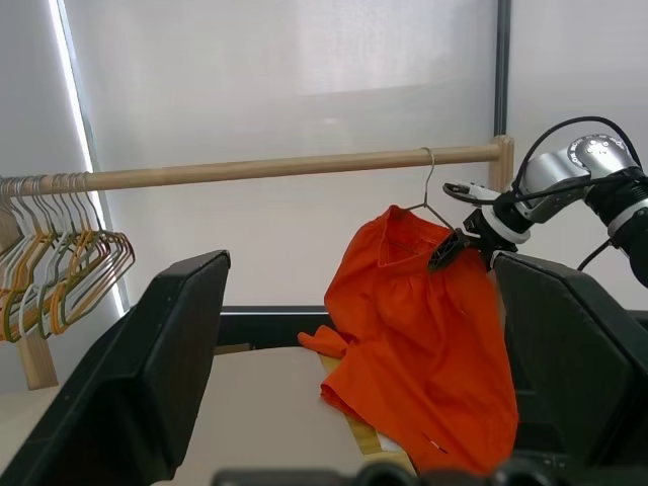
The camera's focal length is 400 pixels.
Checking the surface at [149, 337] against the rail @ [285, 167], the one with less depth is the surface at [149, 337].
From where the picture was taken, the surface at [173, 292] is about 7.6 cm away.
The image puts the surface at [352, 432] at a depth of 50.6 cm.
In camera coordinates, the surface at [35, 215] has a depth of 60.4 cm.
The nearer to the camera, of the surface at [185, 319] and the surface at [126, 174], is the surface at [185, 319].
